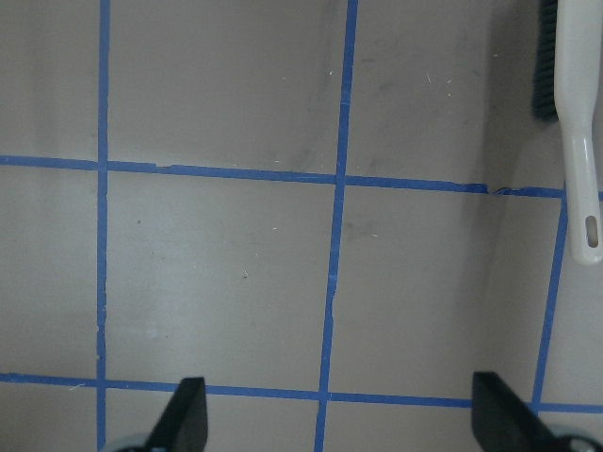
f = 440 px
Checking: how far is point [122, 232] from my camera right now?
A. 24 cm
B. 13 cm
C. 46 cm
C
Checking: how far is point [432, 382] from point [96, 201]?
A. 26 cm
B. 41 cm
B
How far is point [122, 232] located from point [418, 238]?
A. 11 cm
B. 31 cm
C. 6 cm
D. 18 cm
B
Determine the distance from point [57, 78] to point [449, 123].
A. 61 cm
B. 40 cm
B
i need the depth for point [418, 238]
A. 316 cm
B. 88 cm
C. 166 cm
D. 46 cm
D
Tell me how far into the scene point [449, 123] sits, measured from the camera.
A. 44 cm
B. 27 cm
A
